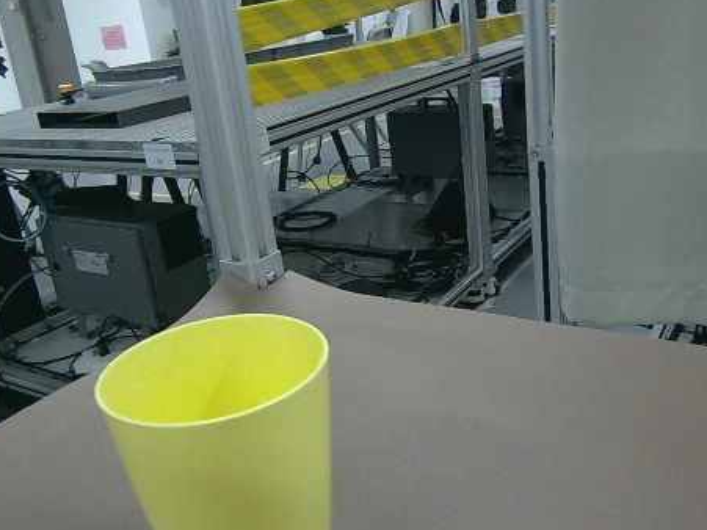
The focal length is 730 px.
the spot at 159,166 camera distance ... 144.7 centimetres
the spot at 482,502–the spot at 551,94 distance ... 80.0 centimetres
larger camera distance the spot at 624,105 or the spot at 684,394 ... the spot at 624,105
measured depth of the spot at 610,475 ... 30.8 centimetres
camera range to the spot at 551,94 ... 99.4 centimetres
